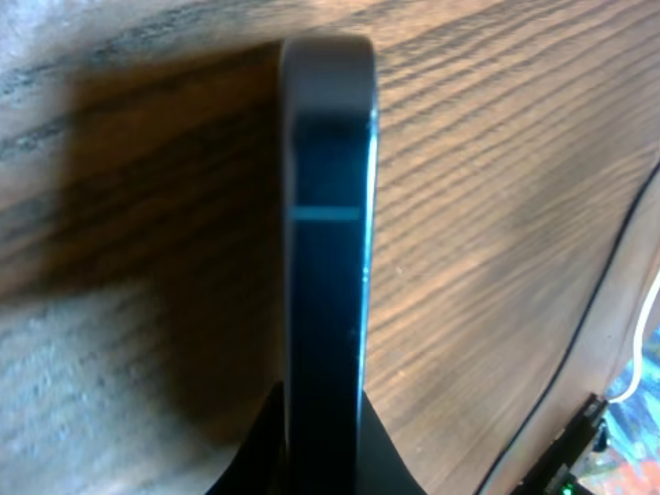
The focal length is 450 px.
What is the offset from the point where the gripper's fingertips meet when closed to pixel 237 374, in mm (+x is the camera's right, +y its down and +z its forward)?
(-25, 2, 31)

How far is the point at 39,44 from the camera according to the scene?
0.227 ft

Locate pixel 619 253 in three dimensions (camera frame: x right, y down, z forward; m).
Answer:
(0.238, 0.005, 0.365)

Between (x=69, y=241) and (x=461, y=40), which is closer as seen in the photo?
(x=69, y=241)

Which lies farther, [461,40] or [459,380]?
[459,380]

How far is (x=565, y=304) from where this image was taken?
318 millimetres

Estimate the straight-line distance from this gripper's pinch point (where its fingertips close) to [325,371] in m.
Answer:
0.040

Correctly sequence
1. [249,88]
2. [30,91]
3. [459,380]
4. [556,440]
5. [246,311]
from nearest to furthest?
[30,91]
[249,88]
[246,311]
[459,380]
[556,440]

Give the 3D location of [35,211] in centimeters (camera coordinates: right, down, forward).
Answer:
(-5.2, -0.6, 7.8)

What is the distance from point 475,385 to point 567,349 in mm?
161

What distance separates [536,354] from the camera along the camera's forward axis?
0.319 metres

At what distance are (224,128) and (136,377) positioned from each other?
6.1 cm

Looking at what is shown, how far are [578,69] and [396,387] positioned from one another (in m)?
0.158

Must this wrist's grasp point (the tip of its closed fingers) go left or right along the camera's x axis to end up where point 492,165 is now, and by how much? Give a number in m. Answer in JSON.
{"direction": "right", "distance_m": 0.065}

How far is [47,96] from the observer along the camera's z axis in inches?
2.86

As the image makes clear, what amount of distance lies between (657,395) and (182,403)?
1065mm

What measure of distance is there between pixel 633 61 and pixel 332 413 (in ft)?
0.844

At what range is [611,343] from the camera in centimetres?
49.5

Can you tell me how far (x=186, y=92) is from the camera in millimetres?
87

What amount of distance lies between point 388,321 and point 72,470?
0.108 m

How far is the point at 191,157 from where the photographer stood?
3.65 inches

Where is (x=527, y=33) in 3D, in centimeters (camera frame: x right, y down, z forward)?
(6.9, -7.5, 15.6)

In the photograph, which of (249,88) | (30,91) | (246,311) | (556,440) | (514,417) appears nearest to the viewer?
(30,91)

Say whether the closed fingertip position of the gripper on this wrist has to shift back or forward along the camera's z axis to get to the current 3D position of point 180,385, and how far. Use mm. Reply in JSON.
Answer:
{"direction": "forward", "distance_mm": 19}

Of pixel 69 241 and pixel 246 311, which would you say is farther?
pixel 246 311

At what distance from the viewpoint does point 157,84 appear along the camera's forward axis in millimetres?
83

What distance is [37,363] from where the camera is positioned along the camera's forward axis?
88 mm
